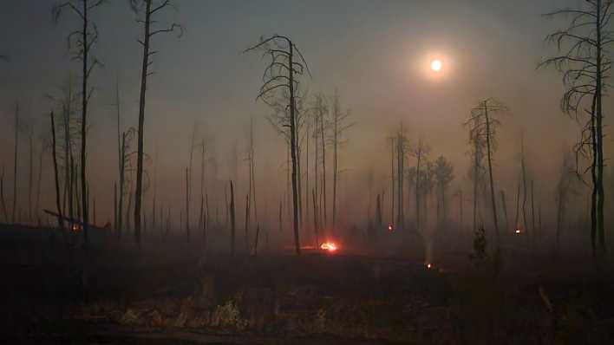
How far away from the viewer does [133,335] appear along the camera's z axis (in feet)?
47.7

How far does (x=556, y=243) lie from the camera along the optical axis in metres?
55.2

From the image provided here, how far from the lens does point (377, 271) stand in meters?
25.6

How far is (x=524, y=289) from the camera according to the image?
21.0 meters

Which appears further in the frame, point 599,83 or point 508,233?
point 508,233

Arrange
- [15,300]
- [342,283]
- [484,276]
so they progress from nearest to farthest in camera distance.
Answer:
[484,276], [15,300], [342,283]

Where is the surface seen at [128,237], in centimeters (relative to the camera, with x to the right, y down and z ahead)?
(-1766, 649, 5159)

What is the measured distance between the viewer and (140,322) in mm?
16906

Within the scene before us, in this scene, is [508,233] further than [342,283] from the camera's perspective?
Yes

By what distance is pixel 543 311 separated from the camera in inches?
677

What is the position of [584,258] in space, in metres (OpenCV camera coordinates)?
(19.62, 6.11, 36.88)

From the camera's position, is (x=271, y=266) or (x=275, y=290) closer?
(x=275, y=290)

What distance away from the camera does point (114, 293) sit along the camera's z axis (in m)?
21.8

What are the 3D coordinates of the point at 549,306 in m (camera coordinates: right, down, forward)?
(7.01, 3.87, 15.05)

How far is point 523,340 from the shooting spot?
13.6 m

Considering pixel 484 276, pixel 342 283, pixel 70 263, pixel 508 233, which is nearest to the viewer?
pixel 484 276

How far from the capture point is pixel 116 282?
23.8 metres

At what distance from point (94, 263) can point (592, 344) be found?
80.9 ft

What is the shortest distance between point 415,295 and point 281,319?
21.1 feet

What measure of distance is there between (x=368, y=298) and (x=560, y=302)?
7293mm

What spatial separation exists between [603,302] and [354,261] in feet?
43.9

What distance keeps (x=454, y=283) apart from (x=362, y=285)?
720cm

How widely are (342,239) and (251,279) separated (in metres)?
41.2
